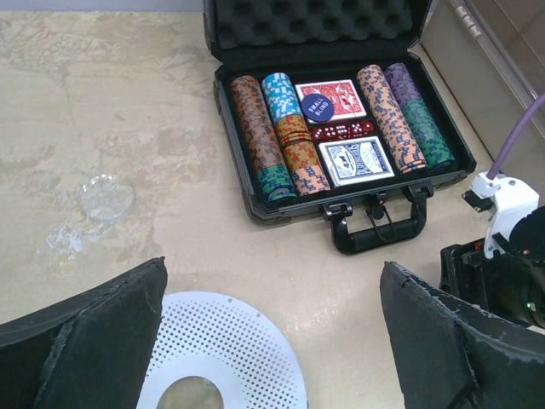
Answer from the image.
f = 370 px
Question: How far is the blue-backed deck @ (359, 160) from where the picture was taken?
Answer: 482 millimetres from the camera.

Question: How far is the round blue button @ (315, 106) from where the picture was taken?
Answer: 504 millimetres from the camera.

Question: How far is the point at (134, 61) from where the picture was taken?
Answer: 516 millimetres from the camera.

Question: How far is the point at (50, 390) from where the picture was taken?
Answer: 77 millimetres from the camera.

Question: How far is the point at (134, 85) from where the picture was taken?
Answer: 500 millimetres from the camera.

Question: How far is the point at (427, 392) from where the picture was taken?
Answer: 94 millimetres from the camera.

